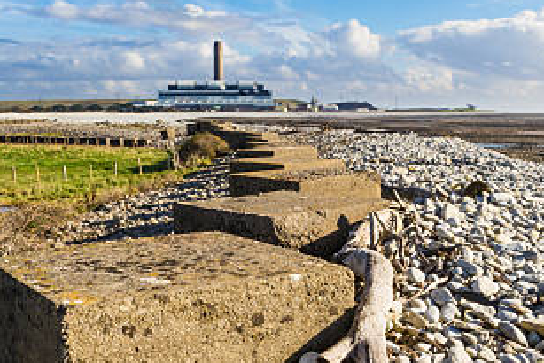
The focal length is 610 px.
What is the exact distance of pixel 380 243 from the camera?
17.9 feet

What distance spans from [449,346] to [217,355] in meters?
1.64

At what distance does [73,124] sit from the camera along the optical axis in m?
80.0

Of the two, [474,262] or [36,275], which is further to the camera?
[474,262]

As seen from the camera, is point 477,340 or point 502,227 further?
point 502,227

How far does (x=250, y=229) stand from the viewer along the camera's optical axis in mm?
5188

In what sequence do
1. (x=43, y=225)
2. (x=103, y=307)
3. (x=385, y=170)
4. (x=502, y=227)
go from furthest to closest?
(x=43, y=225)
(x=385, y=170)
(x=502, y=227)
(x=103, y=307)

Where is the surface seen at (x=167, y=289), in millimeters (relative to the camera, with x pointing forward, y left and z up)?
(3235, 556, -579)

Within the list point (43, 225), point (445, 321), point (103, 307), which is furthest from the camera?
point (43, 225)

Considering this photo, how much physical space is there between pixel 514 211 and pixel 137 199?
35.5 ft

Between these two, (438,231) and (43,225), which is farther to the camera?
(43,225)

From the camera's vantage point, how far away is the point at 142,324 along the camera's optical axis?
310 cm

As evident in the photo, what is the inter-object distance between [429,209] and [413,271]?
6.05 feet

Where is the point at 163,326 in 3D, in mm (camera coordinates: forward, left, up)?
(3158, 564, -761)

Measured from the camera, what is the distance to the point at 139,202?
1521cm

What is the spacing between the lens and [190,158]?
26793mm

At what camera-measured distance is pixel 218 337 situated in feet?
10.9

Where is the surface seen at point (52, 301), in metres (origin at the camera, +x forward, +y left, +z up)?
(2.99, 1.08, -0.59)

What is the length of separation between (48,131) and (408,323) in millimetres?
64067

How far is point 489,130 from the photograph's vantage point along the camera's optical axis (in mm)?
65910

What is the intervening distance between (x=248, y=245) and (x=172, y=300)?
1.35m

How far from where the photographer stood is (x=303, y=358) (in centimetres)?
355

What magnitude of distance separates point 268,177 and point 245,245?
347cm
